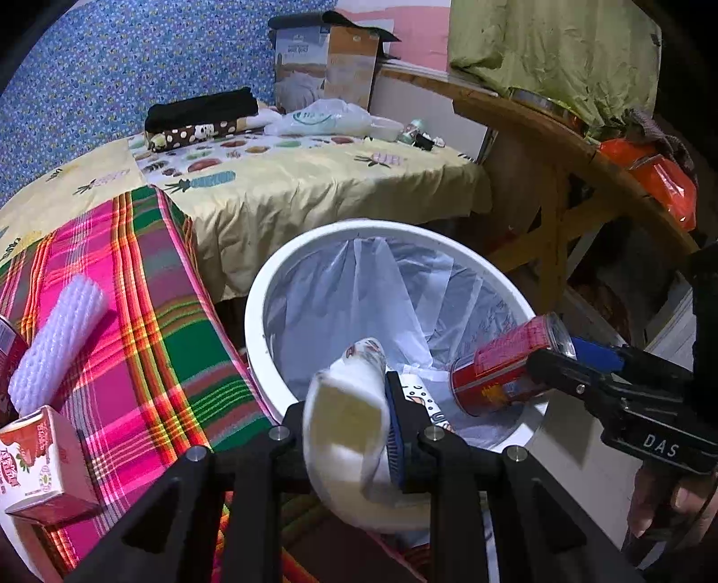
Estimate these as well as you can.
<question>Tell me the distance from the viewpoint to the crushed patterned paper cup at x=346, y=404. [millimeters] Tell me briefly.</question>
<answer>79 millimetres, roughly.</answer>
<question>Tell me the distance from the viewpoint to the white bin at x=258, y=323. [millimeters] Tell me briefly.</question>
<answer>164 millimetres, roughly.</answer>
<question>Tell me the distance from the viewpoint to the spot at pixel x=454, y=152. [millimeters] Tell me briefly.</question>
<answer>930 millimetres, roughly.</answer>
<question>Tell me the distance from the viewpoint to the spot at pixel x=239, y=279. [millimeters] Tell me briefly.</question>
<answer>511 millimetres, roughly.</answer>
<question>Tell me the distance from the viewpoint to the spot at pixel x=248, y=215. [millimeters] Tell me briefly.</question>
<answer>455 millimetres, roughly.</answer>
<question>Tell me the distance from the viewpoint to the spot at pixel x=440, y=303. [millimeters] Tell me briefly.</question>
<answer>305 millimetres, roughly.</answer>
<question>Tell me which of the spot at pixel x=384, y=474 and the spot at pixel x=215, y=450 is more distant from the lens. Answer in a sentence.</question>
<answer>The spot at pixel x=215, y=450 is the farther one.</answer>
